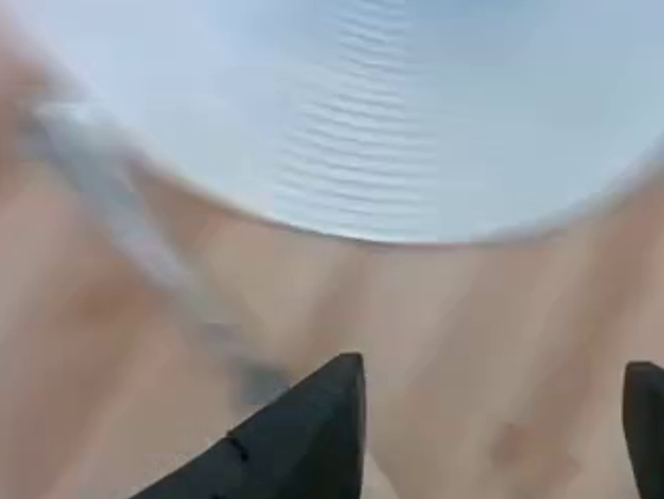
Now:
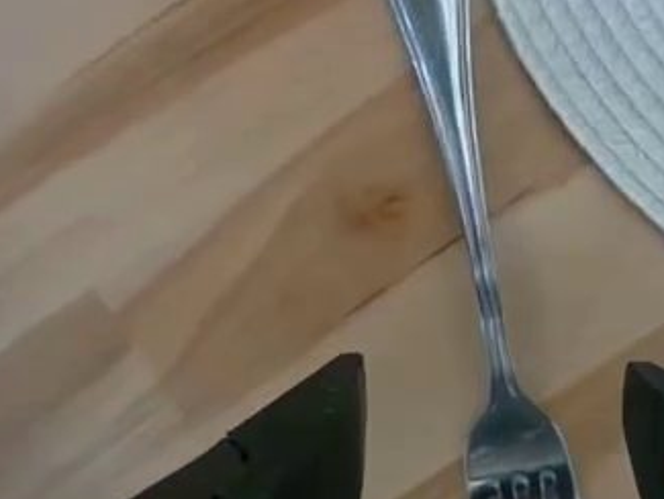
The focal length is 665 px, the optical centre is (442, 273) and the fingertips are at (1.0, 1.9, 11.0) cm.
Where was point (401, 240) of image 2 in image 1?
[122, 313]
